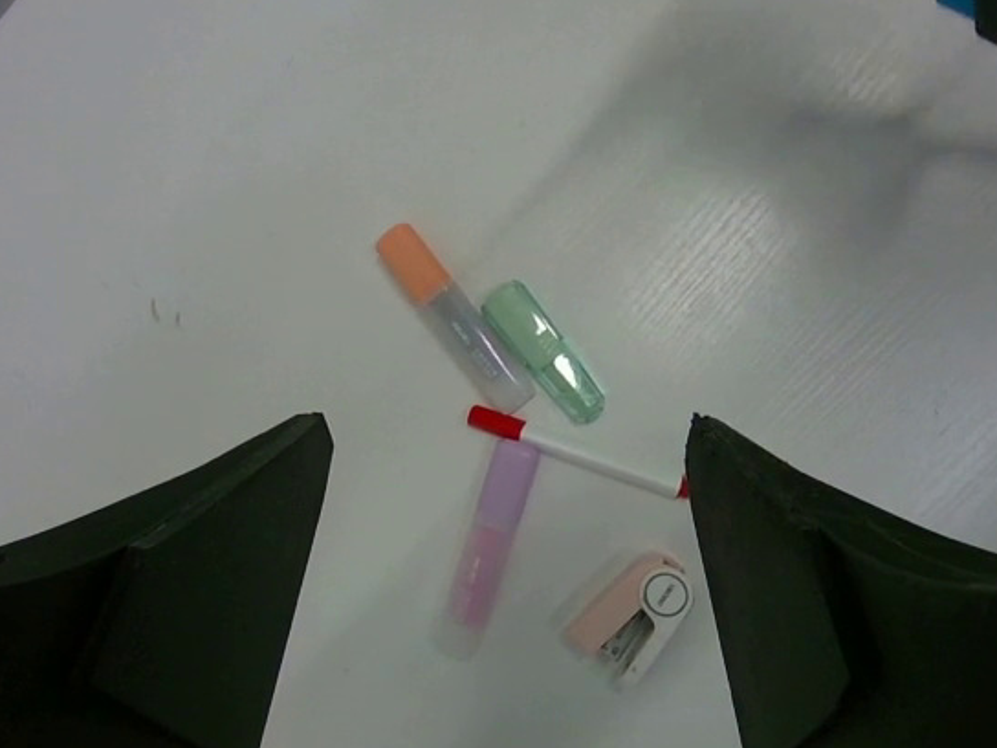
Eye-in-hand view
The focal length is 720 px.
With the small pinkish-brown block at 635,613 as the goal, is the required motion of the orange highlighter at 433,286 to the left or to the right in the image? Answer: Right.
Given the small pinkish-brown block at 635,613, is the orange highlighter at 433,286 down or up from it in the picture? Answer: Up.
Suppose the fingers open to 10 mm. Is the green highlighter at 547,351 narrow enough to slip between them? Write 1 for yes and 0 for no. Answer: 0
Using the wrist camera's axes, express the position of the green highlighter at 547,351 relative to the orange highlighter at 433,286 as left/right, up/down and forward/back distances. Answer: Right: 60 mm, down: 34 mm, back: 8 mm.
